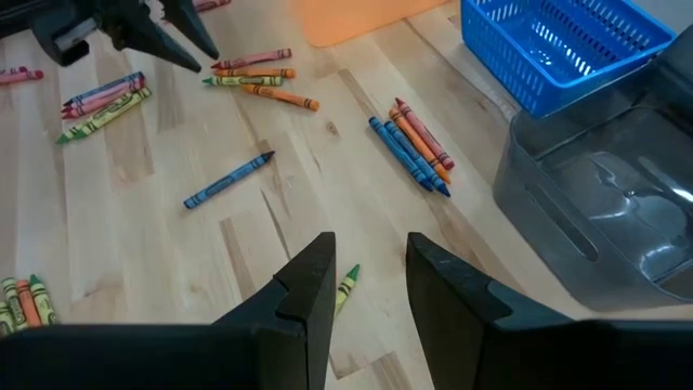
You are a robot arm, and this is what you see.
<question>Would the blue crayon at (258, 161) have to move leftward in the image to sit directly above or below the orange wax crayon at (395, 114)?</question>
<answer>no</answer>
<question>Looking from the camera, where would a wedge on the orange wax crayon at (395, 114) stop it from drifting sideways into the blue crayon at (258, 161), left or right?</question>
<answer>left</answer>
